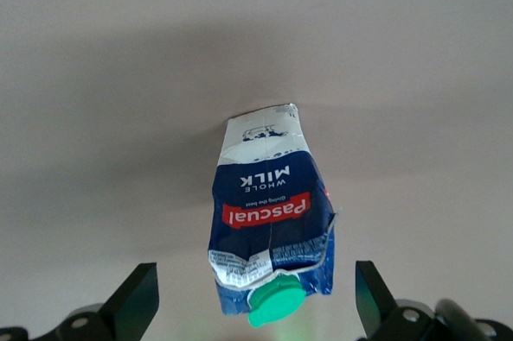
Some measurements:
> How far must the end effector travel sideways and vertically to aim directly at the green cap at (276, 299)? I need it in inches.
0.4 inches right, then 1.0 inches down
> How far is the green cap at (276, 299) beyond where the jaws currently end, along the gripper axis? I need it in inches.
roughly 0.6 inches
